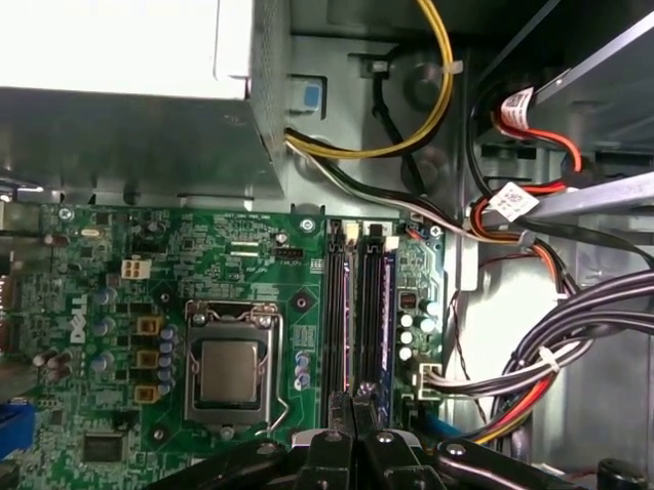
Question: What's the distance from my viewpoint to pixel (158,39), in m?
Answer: Roughly 0.086 m.

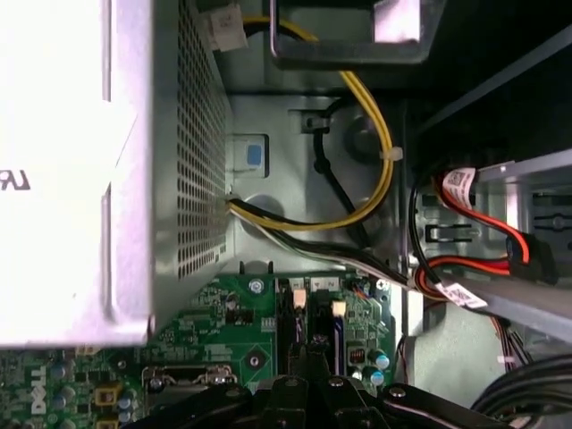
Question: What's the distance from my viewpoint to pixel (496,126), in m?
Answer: Roughly 0.138 m.

